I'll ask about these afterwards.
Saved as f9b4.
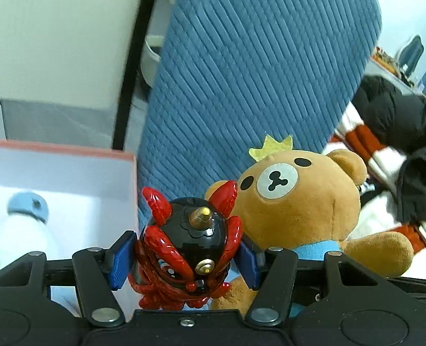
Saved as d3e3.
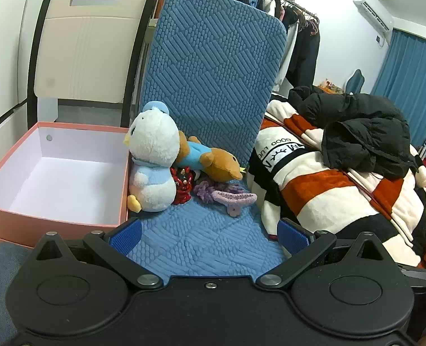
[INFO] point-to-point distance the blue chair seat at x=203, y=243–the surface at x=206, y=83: 15.9 in
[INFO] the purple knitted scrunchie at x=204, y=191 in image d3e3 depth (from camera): 22.0 in
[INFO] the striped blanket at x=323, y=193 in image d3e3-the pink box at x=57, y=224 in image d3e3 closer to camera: the pink box
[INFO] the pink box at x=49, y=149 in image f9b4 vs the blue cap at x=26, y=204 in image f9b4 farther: the pink box
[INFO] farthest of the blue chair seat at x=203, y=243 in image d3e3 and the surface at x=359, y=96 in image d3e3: the surface at x=359, y=96 in image d3e3
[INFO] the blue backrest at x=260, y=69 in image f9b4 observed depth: 15.7 in
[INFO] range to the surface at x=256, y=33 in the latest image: 18.8 in
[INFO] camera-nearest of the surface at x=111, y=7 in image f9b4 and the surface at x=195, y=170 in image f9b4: the surface at x=111, y=7 in image f9b4
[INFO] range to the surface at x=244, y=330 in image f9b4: 2.2 in
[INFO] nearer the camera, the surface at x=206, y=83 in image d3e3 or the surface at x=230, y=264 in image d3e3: the surface at x=230, y=264 in image d3e3
